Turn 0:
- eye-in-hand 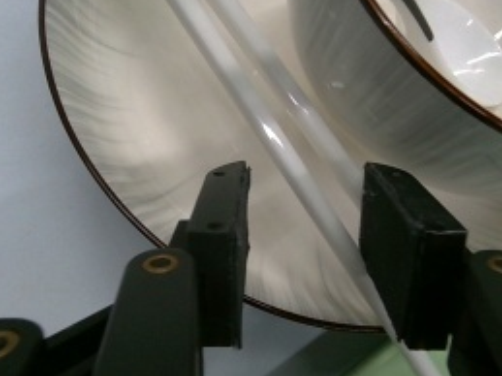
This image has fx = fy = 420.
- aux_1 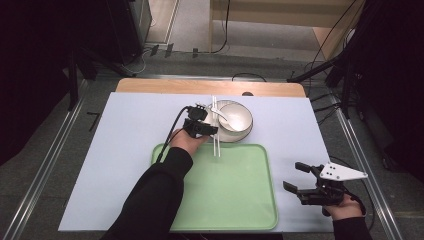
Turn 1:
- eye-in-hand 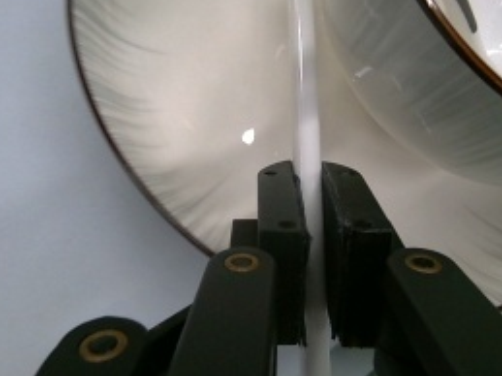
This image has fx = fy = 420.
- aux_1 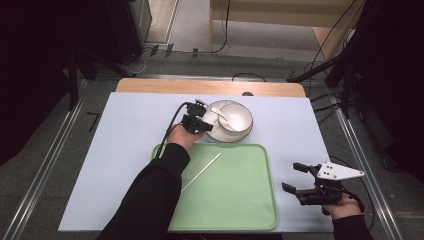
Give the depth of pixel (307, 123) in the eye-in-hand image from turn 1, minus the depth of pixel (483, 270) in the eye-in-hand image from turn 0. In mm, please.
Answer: 38 millimetres
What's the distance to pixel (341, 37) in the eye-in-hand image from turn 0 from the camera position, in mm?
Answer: About 89 millimetres
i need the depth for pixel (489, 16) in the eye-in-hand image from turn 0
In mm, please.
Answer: About 146 millimetres
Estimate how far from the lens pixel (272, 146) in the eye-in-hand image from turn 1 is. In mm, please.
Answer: About 137 millimetres
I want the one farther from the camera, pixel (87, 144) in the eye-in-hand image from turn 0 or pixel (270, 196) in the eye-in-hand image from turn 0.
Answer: Pixel (270, 196) in the eye-in-hand image from turn 0
